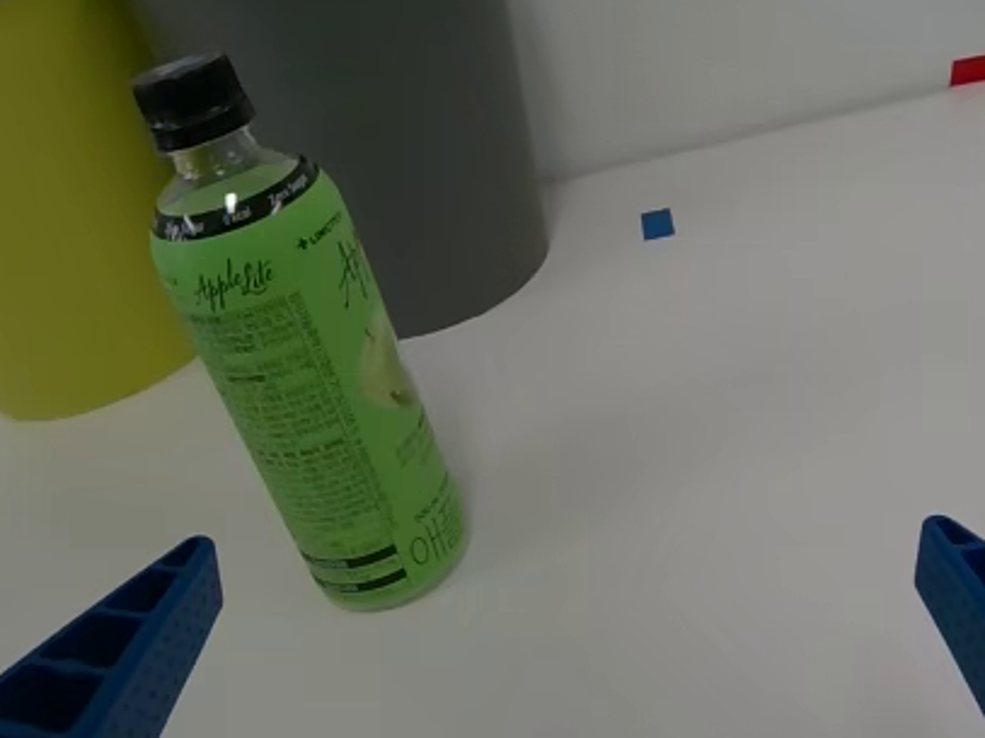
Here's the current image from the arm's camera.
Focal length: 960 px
**Is the green bottle narrow enough for a 3 centimeters grip?**
nope

**right or left: to end up in the horizontal centre of the frame, which way does the green bottle move?**
right

**Which direction on screen, down or up, brings the gray bin at (x=390, y=39) to the green bottle?**
down

**to bring the gray bin at (x=390, y=39) to the green bottle, closer to camera or farther from camera?**
closer

